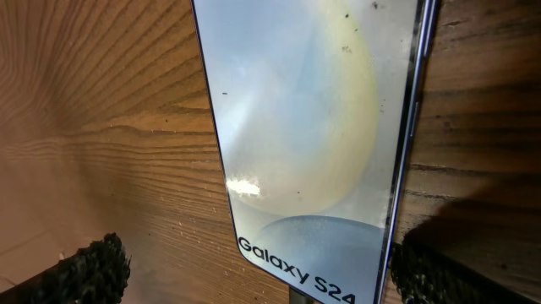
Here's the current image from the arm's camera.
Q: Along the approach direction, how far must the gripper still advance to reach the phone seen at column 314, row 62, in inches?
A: 0.4 inches
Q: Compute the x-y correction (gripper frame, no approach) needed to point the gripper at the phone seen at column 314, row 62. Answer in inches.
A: right 0.5 inches and up 2.4 inches
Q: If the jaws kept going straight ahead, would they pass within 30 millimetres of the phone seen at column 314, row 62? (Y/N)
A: N
